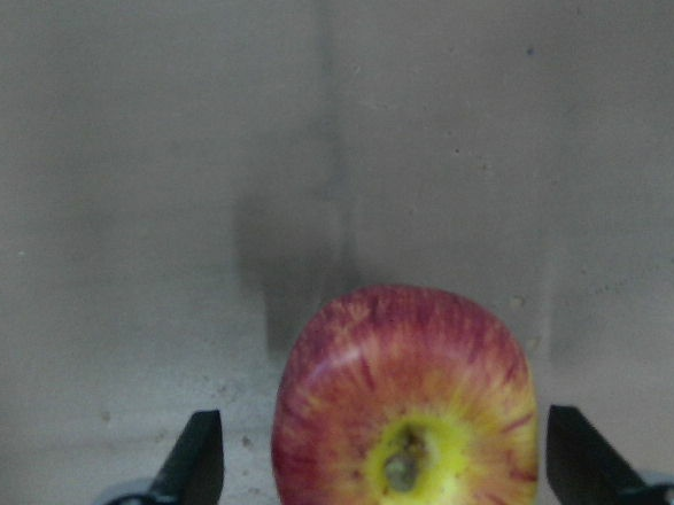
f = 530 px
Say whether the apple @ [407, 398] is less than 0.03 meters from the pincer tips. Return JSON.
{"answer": false}
